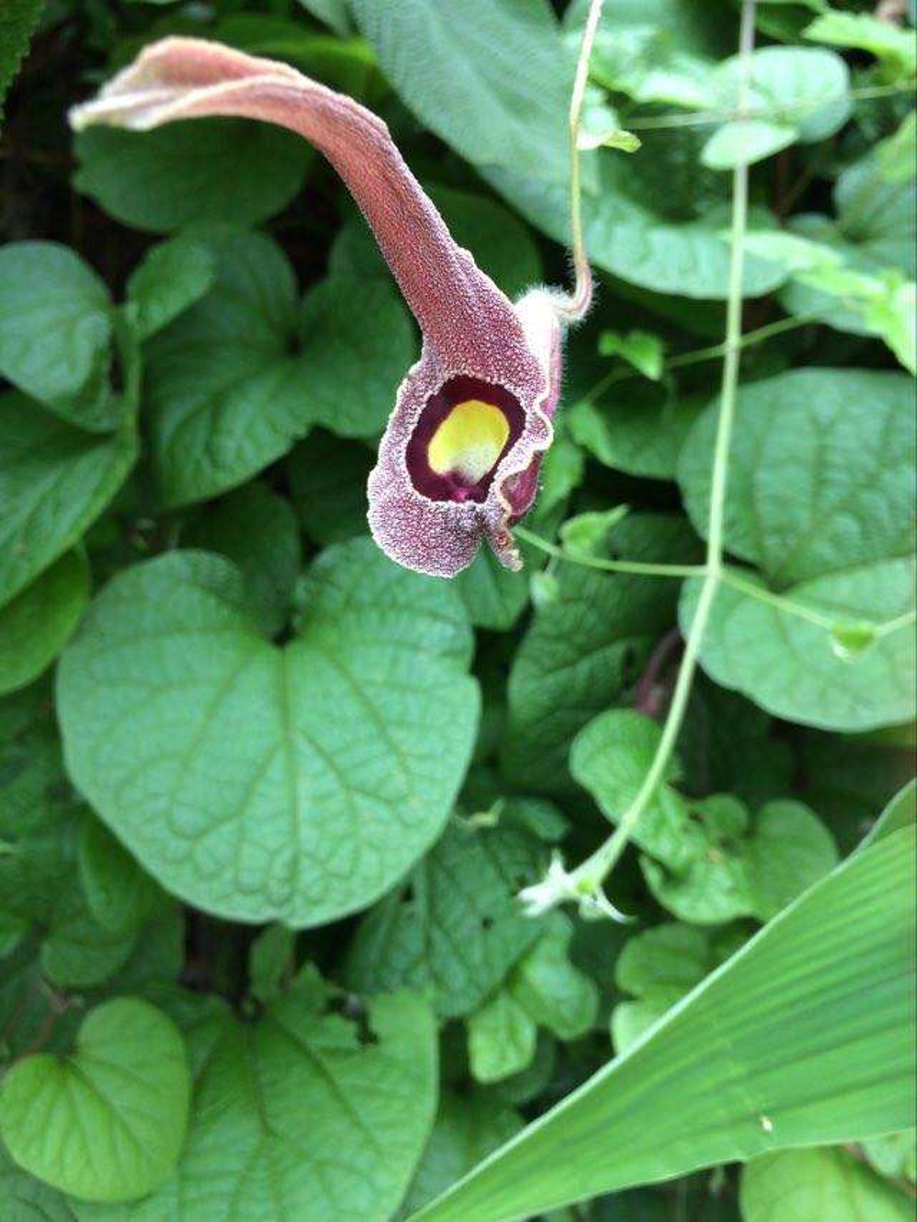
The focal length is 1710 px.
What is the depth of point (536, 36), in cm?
33.7
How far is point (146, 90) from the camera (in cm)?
18.0
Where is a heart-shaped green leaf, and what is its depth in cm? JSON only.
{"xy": [271, 731], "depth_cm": 36.1}
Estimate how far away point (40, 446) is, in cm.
37.1
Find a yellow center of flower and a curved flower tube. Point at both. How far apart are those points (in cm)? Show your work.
Yellow center of flower: pixel (469, 440), depth ≈ 23.4 cm
Curved flower tube: pixel (444, 288), depth ≈ 22.1 cm
Gap across the image ≈ 1.9 cm
Depth gap = 23.4 - 22.1 = 1.3 cm
Total distance = sqrt(gap across the image^2 + depth gap^2) = sqrt(1.9^2 + 1.3^2) = 2.3 cm
